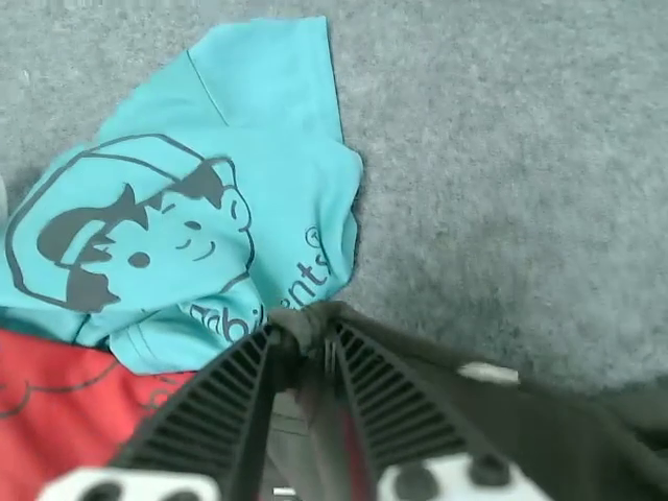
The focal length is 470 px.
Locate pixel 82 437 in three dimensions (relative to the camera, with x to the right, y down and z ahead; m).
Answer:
(-0.109, 0.086, 0.217)

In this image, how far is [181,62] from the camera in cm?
31.1

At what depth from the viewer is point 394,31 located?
1.001 ft

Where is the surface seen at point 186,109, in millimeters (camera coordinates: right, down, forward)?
(-84, -85, 293)

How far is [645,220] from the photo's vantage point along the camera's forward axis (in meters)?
0.271

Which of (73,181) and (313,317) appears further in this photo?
(73,181)

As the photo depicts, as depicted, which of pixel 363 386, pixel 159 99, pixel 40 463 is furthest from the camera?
pixel 159 99

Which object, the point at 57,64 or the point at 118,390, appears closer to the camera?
the point at 118,390

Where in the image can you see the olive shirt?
(501, 419)

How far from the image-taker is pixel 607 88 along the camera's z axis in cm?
28.6

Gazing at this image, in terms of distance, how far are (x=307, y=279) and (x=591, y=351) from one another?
0.533 ft

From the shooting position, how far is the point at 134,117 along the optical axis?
0.290m

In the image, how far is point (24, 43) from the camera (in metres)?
0.319

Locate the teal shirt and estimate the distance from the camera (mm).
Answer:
(179, 209), 259 mm

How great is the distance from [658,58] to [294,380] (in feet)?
0.972

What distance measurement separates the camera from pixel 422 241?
10.87 inches

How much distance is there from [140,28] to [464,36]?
0.696 ft

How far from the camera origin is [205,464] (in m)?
0.081

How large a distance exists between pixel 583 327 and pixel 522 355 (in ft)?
0.127
